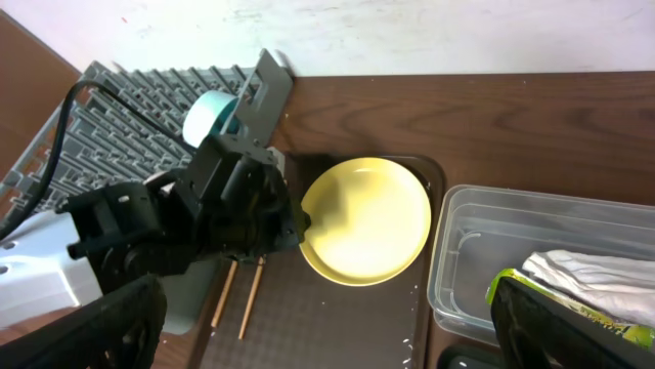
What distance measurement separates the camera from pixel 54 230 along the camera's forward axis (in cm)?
23.8

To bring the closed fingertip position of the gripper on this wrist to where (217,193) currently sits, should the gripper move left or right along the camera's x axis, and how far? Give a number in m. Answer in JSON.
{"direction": "left", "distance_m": 0.093}

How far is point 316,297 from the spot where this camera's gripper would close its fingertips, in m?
0.362

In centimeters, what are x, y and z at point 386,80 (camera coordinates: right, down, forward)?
(10.8, -17.8, 57.8)

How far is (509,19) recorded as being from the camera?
17.11 inches

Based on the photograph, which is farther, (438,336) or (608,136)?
(608,136)

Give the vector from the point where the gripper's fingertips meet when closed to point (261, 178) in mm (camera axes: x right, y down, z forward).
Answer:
(-58, -39, 214)

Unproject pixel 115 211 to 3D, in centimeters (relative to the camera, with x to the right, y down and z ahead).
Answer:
(-16.6, 2.3, 26.1)

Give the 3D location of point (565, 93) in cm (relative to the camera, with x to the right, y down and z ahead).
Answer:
(33.9, -12.5, 46.2)

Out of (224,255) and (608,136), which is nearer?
(224,255)

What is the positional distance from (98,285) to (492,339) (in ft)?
1.230

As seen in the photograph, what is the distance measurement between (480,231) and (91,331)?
0.419m

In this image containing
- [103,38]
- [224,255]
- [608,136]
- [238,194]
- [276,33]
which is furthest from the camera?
[103,38]

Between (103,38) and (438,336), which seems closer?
(438,336)

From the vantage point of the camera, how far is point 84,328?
0.222 feet

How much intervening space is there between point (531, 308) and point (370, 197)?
1.318ft

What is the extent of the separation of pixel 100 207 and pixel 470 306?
0.381 metres

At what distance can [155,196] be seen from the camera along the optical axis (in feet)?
0.990

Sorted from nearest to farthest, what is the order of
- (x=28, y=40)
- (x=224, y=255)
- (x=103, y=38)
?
(x=224, y=255) → (x=103, y=38) → (x=28, y=40)

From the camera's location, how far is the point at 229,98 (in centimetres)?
51.4

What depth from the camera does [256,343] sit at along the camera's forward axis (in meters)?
0.435

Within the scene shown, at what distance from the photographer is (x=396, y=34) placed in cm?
50.4

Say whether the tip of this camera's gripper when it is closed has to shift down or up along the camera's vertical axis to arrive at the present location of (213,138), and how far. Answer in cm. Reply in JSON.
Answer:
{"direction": "up", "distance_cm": 7.4}

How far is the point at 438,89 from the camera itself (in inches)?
21.01

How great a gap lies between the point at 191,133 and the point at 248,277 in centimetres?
23.2

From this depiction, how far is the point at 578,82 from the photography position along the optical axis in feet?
1.520
